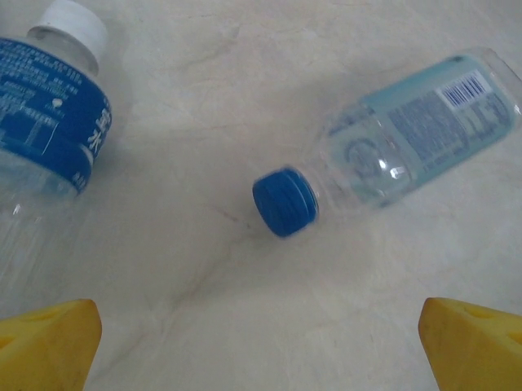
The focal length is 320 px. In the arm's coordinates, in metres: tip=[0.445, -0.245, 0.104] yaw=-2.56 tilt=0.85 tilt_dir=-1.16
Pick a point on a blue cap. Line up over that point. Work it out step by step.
Blue cap: at (285, 199)
Spot straight below the gripper: (229, 320)
Offset right in the image ≈ 0.020 m
Offset up in the image ≈ 0.052 m
Image right, in the arm's axes = (cos(yaw), sin(yaw)) = (cos(-2.56), sin(-2.56)) = (-0.836, -0.549)
Image up, in the arm's axes = (-sin(yaw), cos(yaw)) = (0.549, -0.836)
Move = offset right * image right + offset up * image up = 0.020 * (-0.836, -0.549) + 0.052 * (0.549, -0.836) = (0.012, -0.054) m
New position = tip + move = (0.445, -0.245) + (0.012, -0.054) = (0.457, -0.299) m
Length of the move = sqrt(0.012^2 + (-0.054)^2) = 0.055 m
Lined up already (within 0.02 m)? 0.055 >= 0.02, so no
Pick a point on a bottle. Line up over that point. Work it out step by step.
Bottle: at (392, 142)
Spot straight below the gripper: (229, 320)
Offset right in the image ≈ 0.067 m
Offset up in the image ≈ 0.076 m
Image right, in the arm's axes = (cos(yaw), sin(yaw)) = (cos(-2.56), sin(-2.56)) = (-0.836, -0.549)
Image up, in the arm's axes = (-sin(yaw), cos(yaw)) = (0.549, -0.836)
Move = offset right * image right + offset up * image up = 0.067 * (-0.836, -0.549) + 0.076 * (0.549, -0.836) = (-0.014, -0.100) m
New position = tip + move = (0.445, -0.245) + (-0.014, -0.100) = (0.431, -0.345) m
Length of the move = sqrt((-0.014)^2 + (-0.100)^2) = 0.101 m
Lined up already (within 0.02 m)? 0.101 >= 0.02, so no
